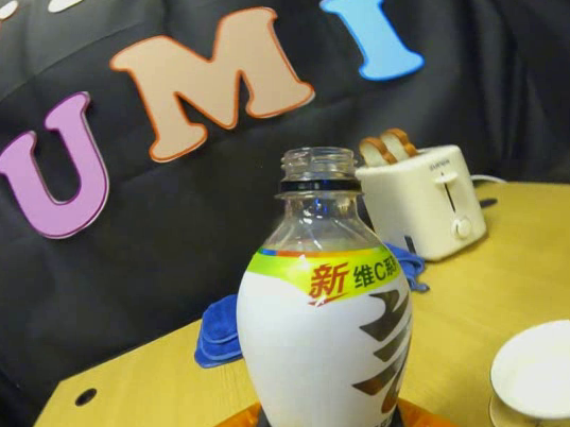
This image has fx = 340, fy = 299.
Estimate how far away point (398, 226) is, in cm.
47.4
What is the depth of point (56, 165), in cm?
50.7
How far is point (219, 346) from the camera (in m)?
0.438
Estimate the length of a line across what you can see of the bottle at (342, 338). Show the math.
True span: about 5.1 cm
Edges: (240, 338), (409, 338)
Span in the image = 409 - 240 = 169 px
